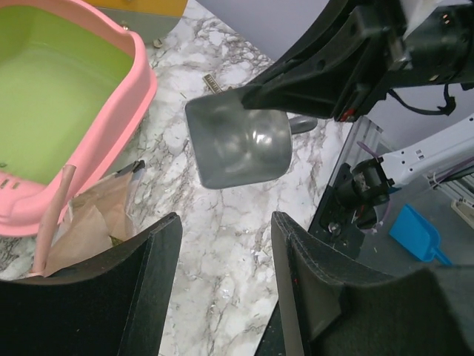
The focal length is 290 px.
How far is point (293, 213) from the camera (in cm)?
61.2
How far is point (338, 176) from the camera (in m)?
0.704
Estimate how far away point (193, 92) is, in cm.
64.1
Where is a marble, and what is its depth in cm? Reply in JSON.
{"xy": [224, 297], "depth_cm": 48.6}
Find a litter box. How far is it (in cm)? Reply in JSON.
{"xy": [78, 81], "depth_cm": 53.7}
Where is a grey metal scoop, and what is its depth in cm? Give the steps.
Position in the image: (242, 147)
Opposite edges: (244, 87), (264, 180)
Span in the image = sqrt((264 - 244)^2 + (180 - 87)^2) = 95 px
True span: about 8.5 cm
Distance = focal length * true span / span in the image = 290 * 8.5 / 95 = 25.9 cm
